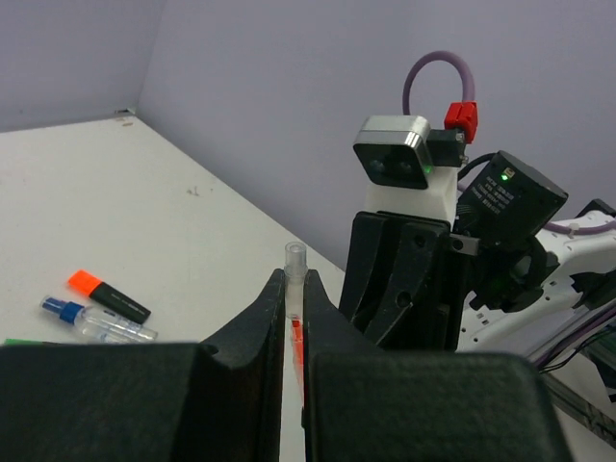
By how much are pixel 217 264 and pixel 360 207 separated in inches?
12.62

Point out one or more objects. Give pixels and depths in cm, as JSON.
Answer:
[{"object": "orange highlighter", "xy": [108, 297], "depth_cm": 46.7}, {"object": "blue-capped bottle", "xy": [96, 322], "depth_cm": 42.5}]

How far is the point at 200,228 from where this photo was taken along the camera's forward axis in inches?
26.57

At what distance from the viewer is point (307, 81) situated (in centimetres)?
73.2

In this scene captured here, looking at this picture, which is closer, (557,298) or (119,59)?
(557,298)

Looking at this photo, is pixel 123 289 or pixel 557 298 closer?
pixel 557 298

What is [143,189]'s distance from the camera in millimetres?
677

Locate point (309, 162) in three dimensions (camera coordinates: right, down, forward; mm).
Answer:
(-10, -151, 789)

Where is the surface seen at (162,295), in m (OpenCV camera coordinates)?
(-0.214, 0.087, 0.527)

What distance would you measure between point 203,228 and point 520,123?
0.578m

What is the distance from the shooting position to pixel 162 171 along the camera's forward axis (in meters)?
0.742

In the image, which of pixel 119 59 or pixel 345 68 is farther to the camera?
pixel 119 59

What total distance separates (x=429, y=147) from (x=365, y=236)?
63mm

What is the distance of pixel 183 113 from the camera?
85.8cm

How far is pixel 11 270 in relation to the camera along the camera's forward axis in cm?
44.6

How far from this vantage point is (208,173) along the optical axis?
82.4 cm

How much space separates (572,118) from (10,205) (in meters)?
0.854

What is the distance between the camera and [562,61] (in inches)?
22.72
